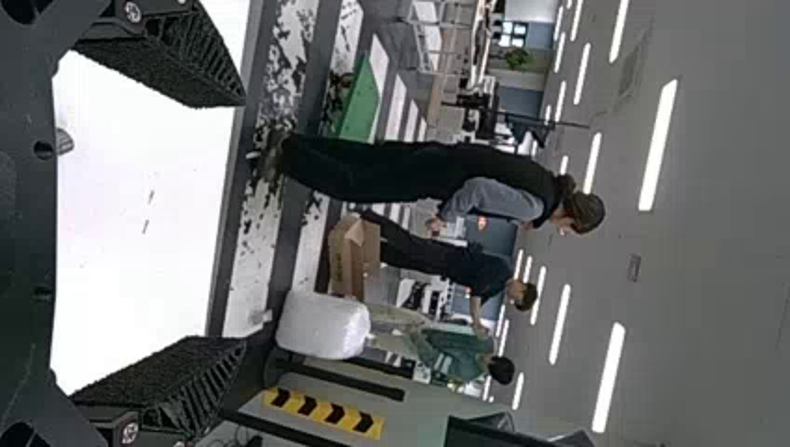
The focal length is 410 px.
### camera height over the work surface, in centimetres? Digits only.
38.1

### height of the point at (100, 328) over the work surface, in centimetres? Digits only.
0.0

